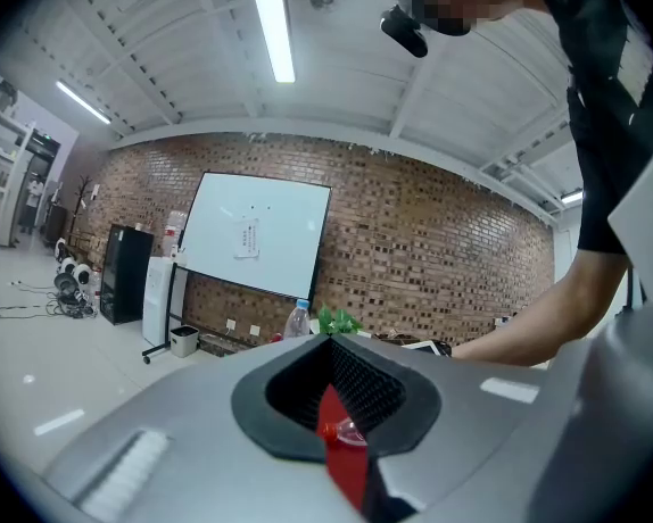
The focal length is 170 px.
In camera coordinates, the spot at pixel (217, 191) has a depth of 1.28 m.
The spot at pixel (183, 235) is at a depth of 1.25 m.
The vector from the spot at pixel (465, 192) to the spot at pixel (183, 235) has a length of 3.06 m.
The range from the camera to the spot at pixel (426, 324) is 1.53 m.
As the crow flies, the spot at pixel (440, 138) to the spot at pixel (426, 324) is 2.24 m.
